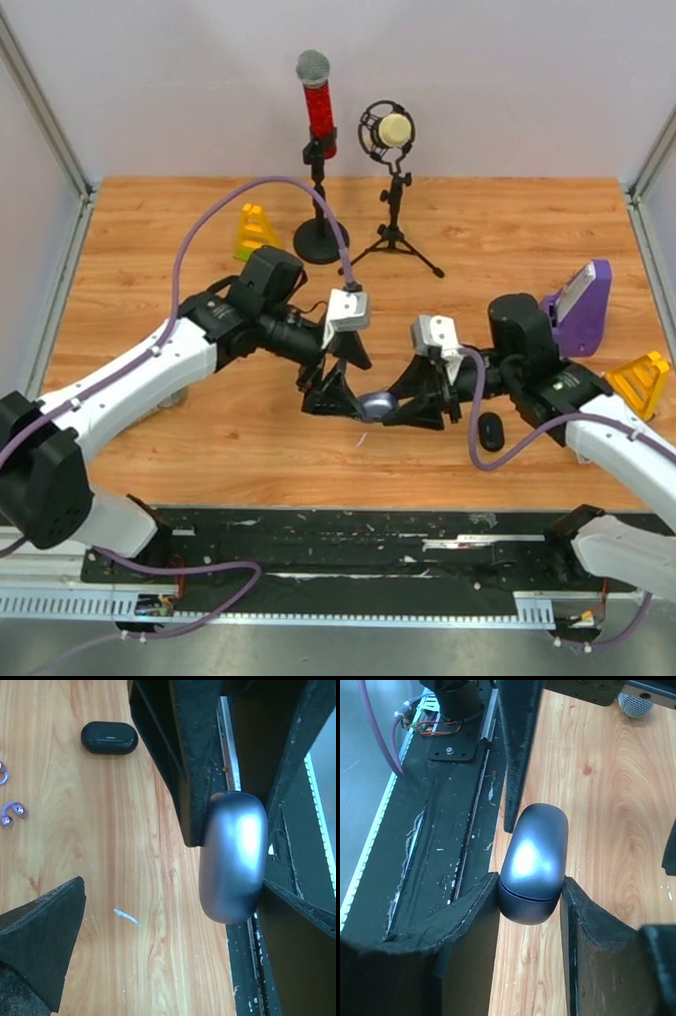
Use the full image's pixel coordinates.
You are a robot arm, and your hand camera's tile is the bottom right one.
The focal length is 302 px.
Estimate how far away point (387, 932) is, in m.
0.333
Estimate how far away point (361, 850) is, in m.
0.382
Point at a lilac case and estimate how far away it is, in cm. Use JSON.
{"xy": [533, 862], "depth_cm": 12.1}
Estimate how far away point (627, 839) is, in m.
0.370
